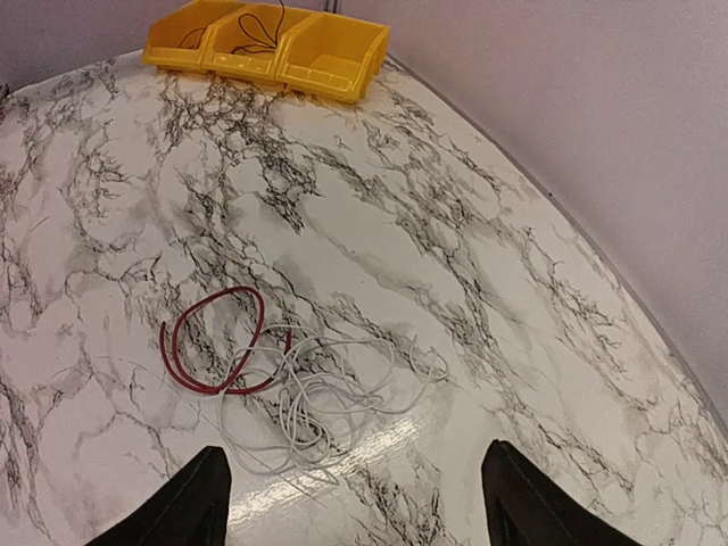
> Is the separation between the spot at pixel (435,233) and the camera under 700 mm?
yes
> Is the separation between the spot at pixel (239,118) and the camera under 600 mm?
yes
> Is the separation between the spot at pixel (246,382) and the camera under 700 mm?
yes
> Is the separation between the spot at pixel (349,174) and the camera under 700 mm?
yes
> Is the separation between the spot at pixel (278,269) and the camera under 100 mm?
no
> Is the separation between the spot at pixel (238,43) and the camera under 400 mm?
no
> What's the camera depth reading for the spot at pixel (570,197)?
Somewhere near 465 mm.
> Taking depth into account, what's the distance between the spot at pixel (349,174) and the spot at pixel (435,233)?
Straight line: 117 mm.
